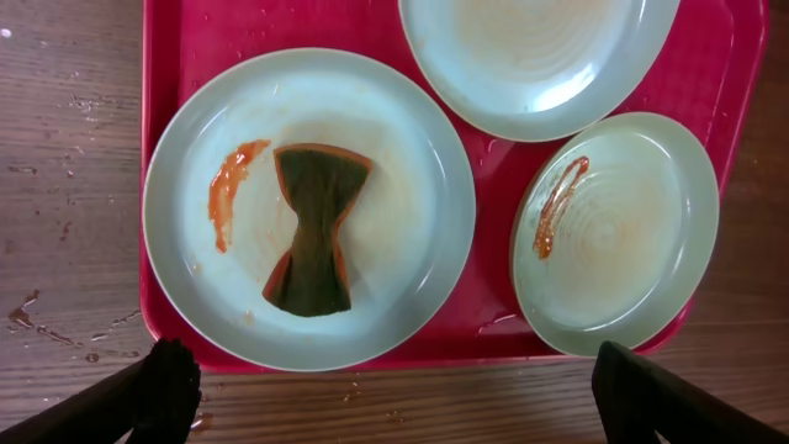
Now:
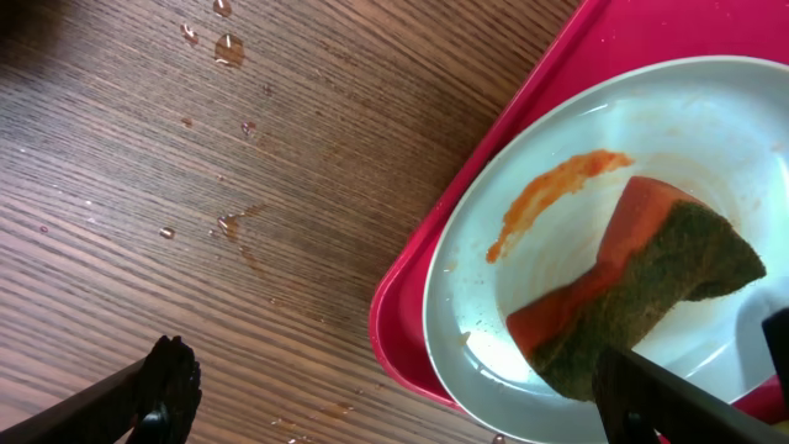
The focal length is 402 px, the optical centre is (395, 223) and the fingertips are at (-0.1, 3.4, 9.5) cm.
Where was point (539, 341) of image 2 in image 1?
[275, 287]
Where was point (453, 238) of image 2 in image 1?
[184, 249]
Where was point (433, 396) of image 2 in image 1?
[241, 369]
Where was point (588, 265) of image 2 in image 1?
[296, 222]
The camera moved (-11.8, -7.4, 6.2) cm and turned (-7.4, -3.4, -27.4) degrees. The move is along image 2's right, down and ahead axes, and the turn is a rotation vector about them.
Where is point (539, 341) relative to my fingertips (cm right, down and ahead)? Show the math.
Same point in image 1: (275, 287)
Lens distortion: small
With the camera's turn undone = (275, 287) rotated by (7.4, 3.4, 27.4) degrees = (297, 180)
Shift in x = 297 - 539 = -242 px
Pixels from centre = 297 - 395 = -98 px
Depth = (focal length × move right - pixels from centre × move ahead) / shift = (402 × (-11.8) - (-98) × 6.2) / (-242) = (-4743.6 - (-607.6)) / (-242) = -4136 / (-242) = 17.1 cm
Right of the camera = (x - centre x) × depth / focal length = (539 - 395) × 17.1 / 402 = 6.1 cm
Down from the camera = (y - centre y) × depth / focal length = (341 - 223) × 17.1 / 402 = 5.0 cm
Offset = (right, down, depth) - fingertips = (6.1, 5.0, 17.1) - (-0.1, 3.4, 9.5) = (6.2, 1.6, 7.6) cm
Is that point where the fingertips would close? no
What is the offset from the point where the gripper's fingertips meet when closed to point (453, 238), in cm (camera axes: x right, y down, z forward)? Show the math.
Same point in image 1: (184, 249)
Lens distortion: small
With the camera's turn undone = (184, 249) rotated by (7.4, 3.4, 27.4) degrees = (233, 106)
Shift in x = 233 - 453 = -220 px
Pixels from centre = 233 - 395 = -162 px
Depth = (focal length × move right - pixels from centre × move ahead) / shift = (402 × (-11.8) - (-162) × 6.2) / (-220) = (-4743.6 - (-1004.4)) / (-220) = -3739.2 / (-220) = 17.0 cm
Right of the camera = (x - centre x) × depth / focal length = (453 - 395) × 17.0 / 402 = 2.5 cm
Down from the camera = (y - centre y) × depth / focal length = (238 - 223) × 17.0 / 402 = 0.6 cm
Offset = (right, down, depth) - fingertips = (2.5, 0.6, 17.0) - (-0.1, 3.4, 9.5) = (2.6, -2.8, 7.5) cm
Is that point where the fingertips would close? no
